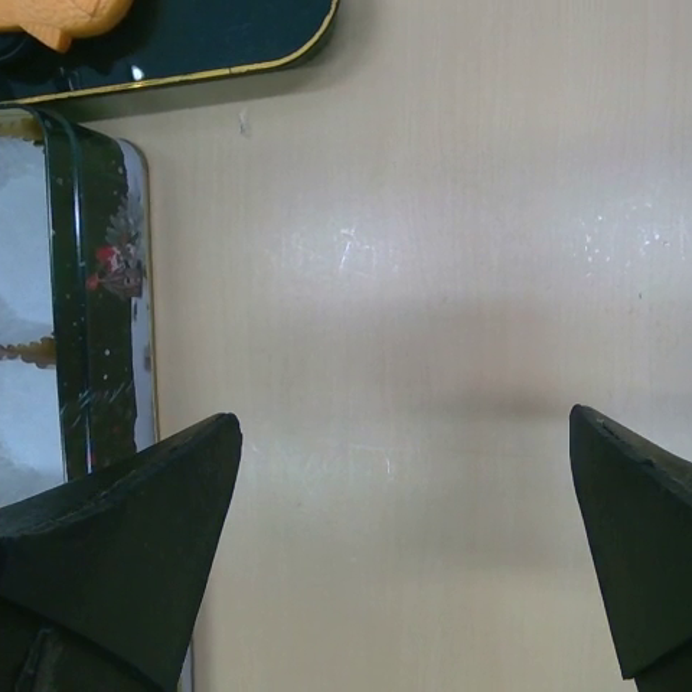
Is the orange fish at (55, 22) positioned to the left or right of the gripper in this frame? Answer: left
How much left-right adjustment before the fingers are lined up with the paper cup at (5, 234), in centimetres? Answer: 18.7 left
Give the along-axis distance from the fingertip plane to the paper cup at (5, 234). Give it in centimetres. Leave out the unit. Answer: 12.8
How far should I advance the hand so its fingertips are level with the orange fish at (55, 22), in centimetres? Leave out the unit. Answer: 17.2
